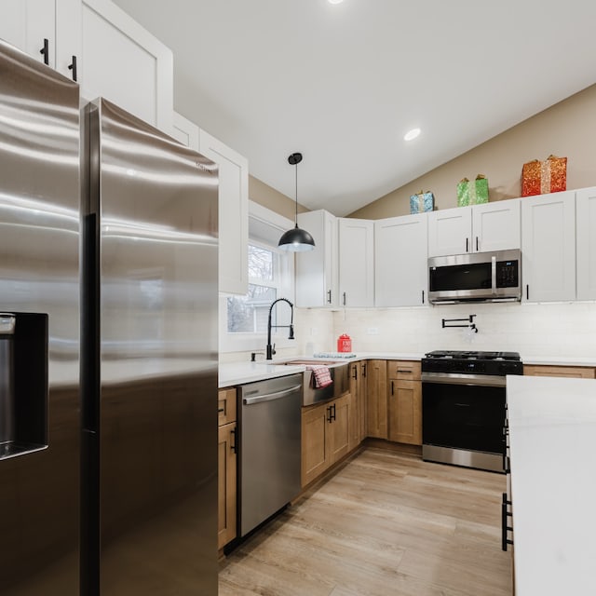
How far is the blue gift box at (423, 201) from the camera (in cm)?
425.8
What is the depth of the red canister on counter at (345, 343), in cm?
442.2
